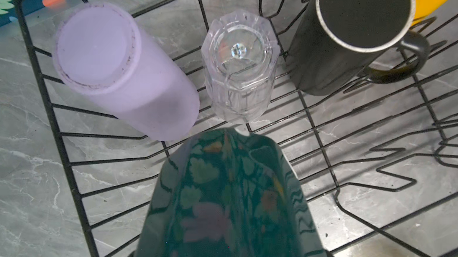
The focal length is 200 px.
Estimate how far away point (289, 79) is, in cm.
27.8
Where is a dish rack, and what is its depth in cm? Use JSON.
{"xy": [447, 158], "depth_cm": 27.0}
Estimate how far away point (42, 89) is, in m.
0.164
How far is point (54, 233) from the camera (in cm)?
27.1
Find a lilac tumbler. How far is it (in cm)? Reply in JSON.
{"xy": [111, 62], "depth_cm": 12.8}
